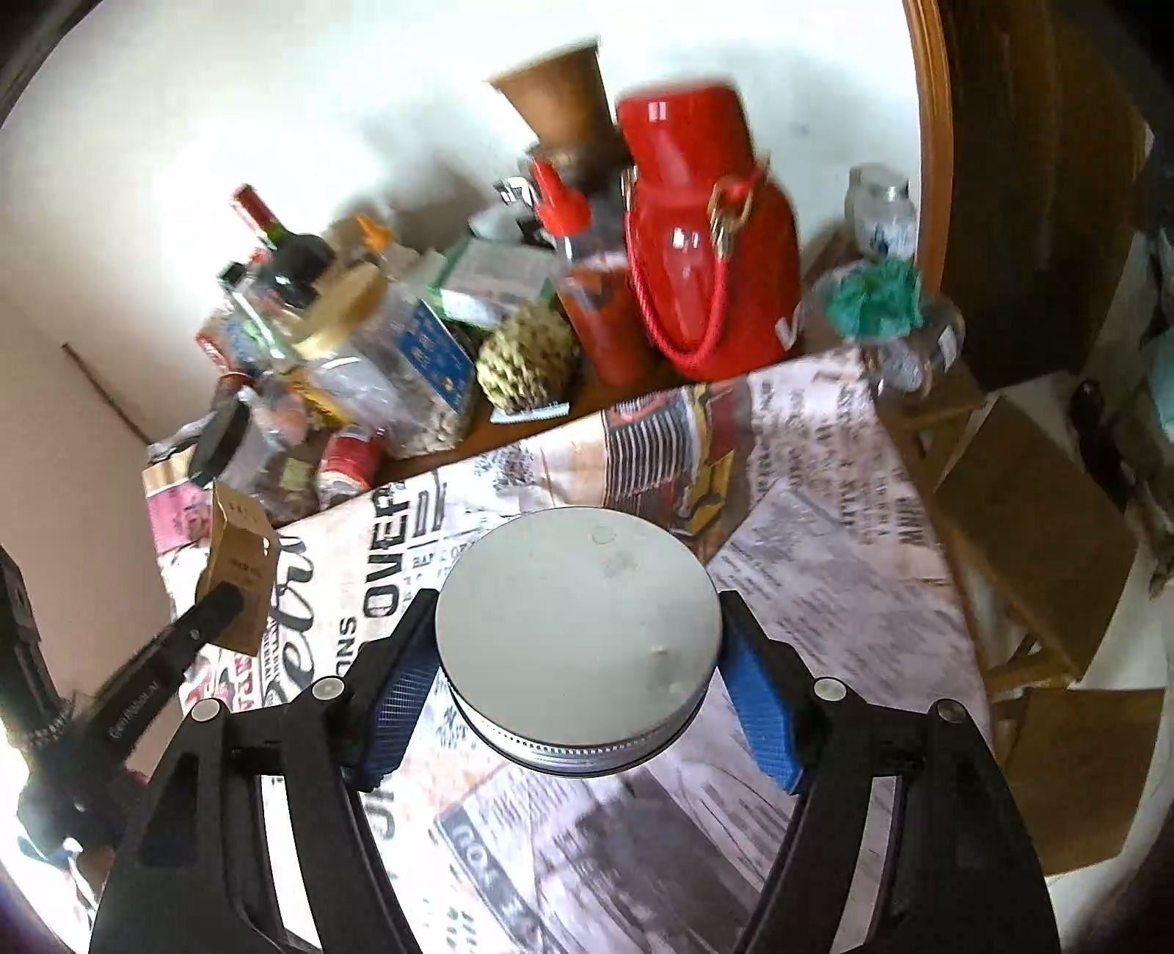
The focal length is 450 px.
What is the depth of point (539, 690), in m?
0.087
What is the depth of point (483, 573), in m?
0.108
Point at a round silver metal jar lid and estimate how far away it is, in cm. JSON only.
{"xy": [576, 635], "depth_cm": 9.6}
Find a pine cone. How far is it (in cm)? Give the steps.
Location: (524, 359)
Opposite edges: (495, 332), (564, 393)
Span in pixels = sqrt((564 - 495)^2 + (393 - 332)^2) = 92 px
True span ≈ 7.2 cm
Distance from the camera = focal length * true span / span in pixels = 450 * 7.2 / 92 = 35.2 cm
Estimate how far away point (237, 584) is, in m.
0.172
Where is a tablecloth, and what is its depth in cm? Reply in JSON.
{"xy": [844, 558], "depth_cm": 21.8}
